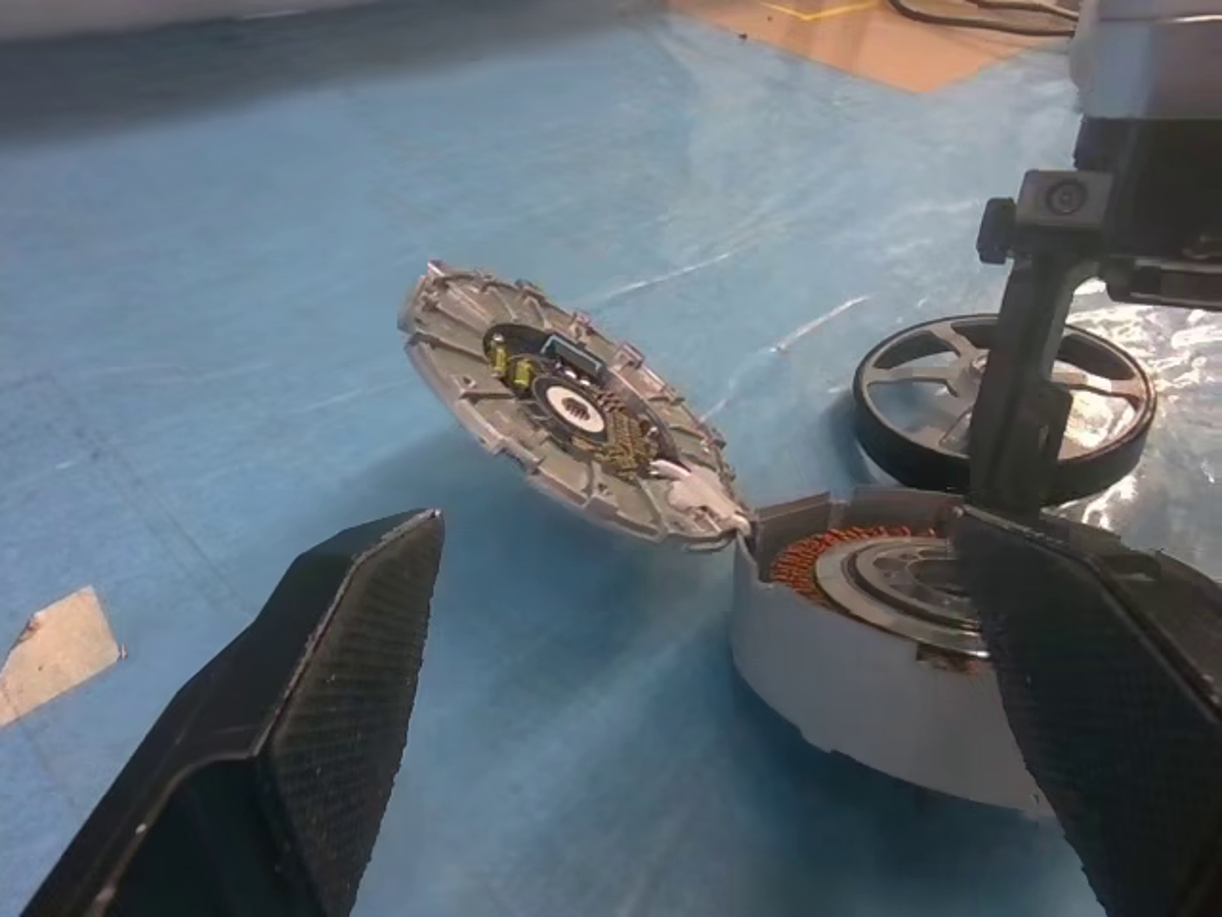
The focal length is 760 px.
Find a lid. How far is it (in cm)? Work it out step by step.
Pixel: (548, 392)
Edges: (407, 301), (749, 524)
Span in pixels = √((749 - 407)² + (524 - 301)²) = 408 px
Real span ≈ 8.6 cm
Distance = focal length × real span / span in pixels = 760 × 8.6 / 408 = 16.0 cm
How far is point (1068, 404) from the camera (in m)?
0.150
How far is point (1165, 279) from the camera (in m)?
0.130
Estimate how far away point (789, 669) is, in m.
0.142
